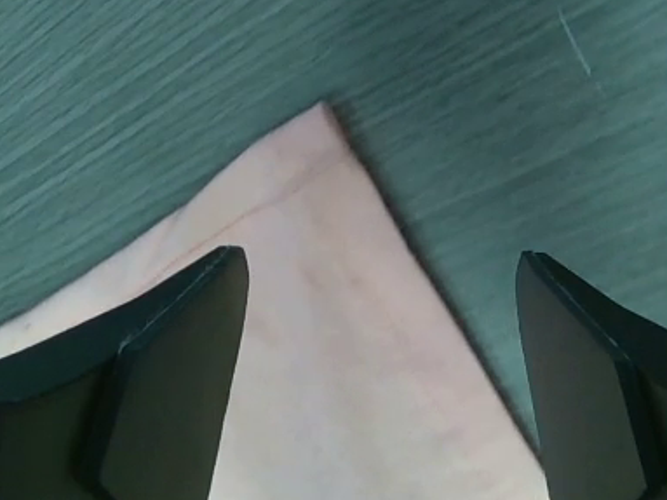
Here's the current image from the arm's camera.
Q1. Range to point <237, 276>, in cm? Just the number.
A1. 14.5

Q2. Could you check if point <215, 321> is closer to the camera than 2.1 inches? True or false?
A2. False.

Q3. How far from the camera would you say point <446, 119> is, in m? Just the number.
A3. 0.175

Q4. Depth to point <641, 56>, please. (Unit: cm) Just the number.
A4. 15.2

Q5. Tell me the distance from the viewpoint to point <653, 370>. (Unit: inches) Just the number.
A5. 3.2

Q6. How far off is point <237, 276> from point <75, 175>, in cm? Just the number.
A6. 10.6

